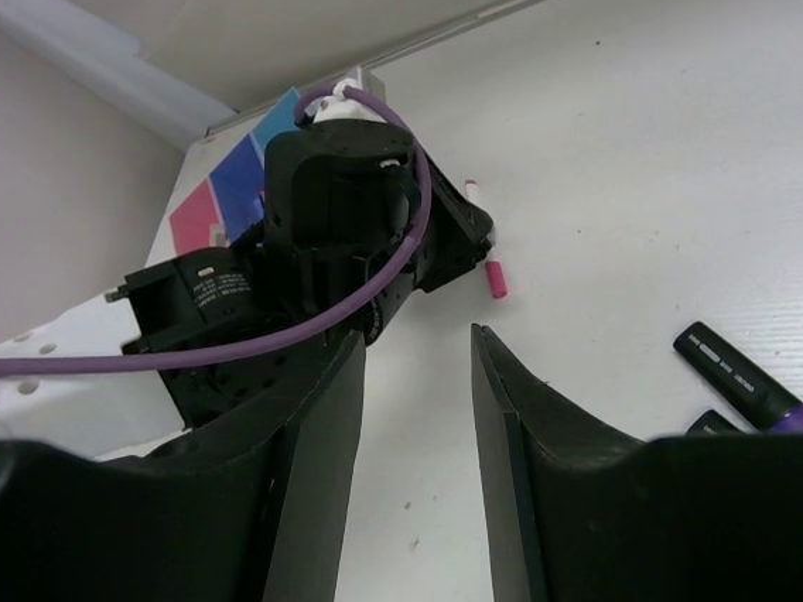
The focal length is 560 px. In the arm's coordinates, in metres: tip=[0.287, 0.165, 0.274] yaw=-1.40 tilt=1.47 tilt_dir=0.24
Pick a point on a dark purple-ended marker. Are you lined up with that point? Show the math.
Dark purple-ended marker: at (749, 389)
Where the gripper would land, going straight down: (663, 492)
Offset right in the picture: about 0.062 m
Offset up in the picture: about 0.045 m
Picture right, in the arm's axes = (cos(yaw), sin(yaw)) = (cos(-1.40), sin(-1.40)) = (0.170, -0.985)
Picture up, in the arm's axes = (-sin(yaw), cos(yaw)) = (0.985, 0.170)
Move = offset right * picture right + offset up * picture up = 0.062 * (0.170, -0.985) + 0.045 * (0.985, 0.170) = (0.055, -0.053) m
Goal = tip + move = (0.287, 0.165) + (0.055, -0.053) = (0.342, 0.112) m
Length of the move = sqrt(0.055^2 + (-0.053)^2) = 0.076 m
Lined up (within 0.02 m)? 0.076 >= 0.02, so no
